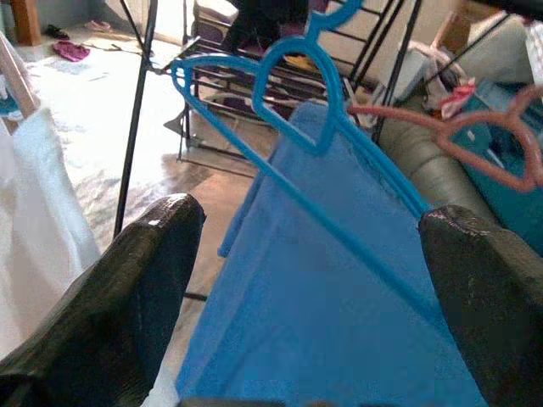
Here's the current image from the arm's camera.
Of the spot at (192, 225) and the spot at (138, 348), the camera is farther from the spot at (192, 225).
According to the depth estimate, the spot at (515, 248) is 72 mm from the camera.
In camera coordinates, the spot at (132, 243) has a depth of 70 mm.
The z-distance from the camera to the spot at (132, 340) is 63 mm.
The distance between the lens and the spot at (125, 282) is 62 mm.
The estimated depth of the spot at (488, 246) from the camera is 73 mm.
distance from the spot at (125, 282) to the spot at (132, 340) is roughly 11 mm
